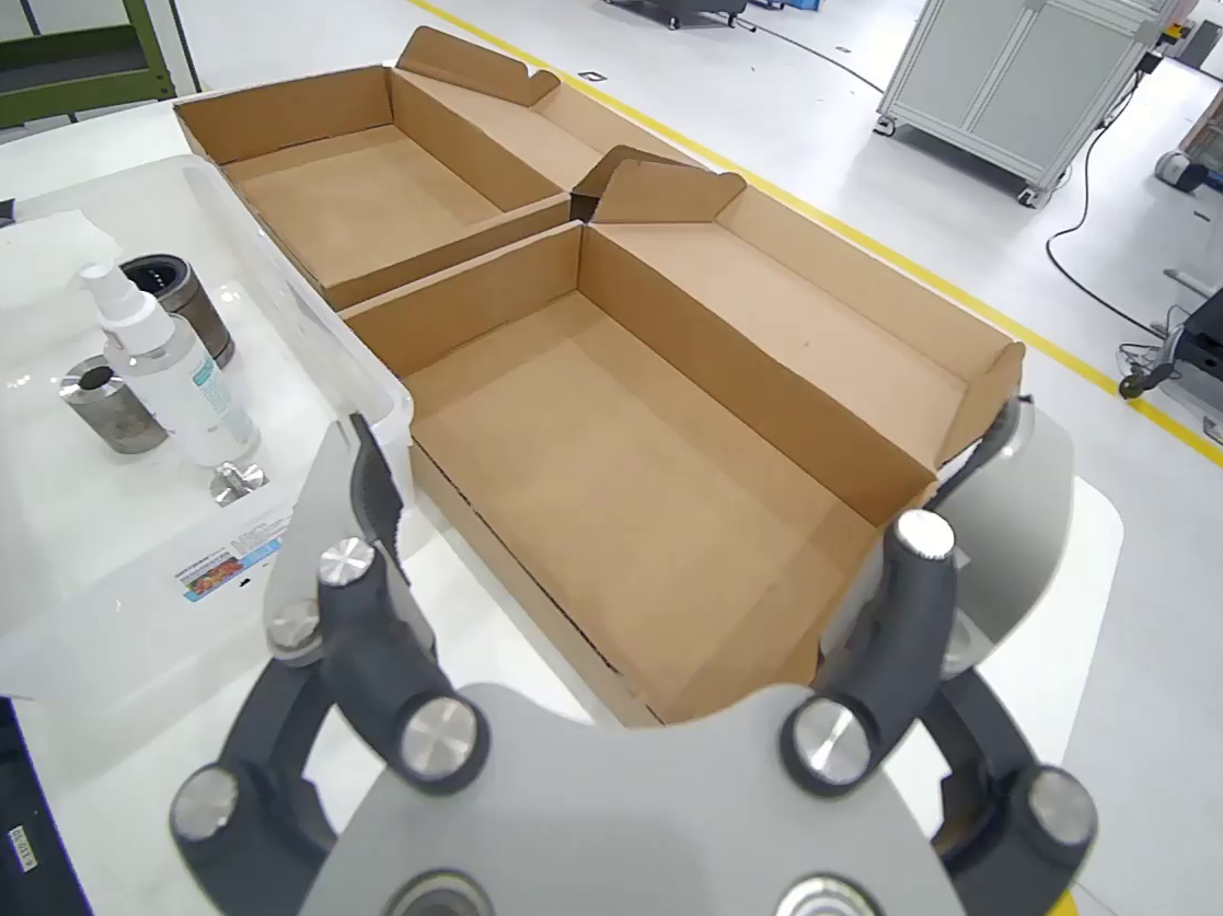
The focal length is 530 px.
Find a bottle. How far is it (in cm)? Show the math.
Location: (158, 355)
Edge pixels: (131, 388), (196, 336)
Size in pixels = sqrt((196 - 131)**2 + (388 - 336)**2) = 83 px
Actual size ~ 4.0 cm
Distance from the camera = focal length * actual size / size in pixels = 530 * 4.0 / 83 = 25.5 cm
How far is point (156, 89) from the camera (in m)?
0.928
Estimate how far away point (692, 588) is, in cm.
30.9
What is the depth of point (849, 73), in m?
3.199
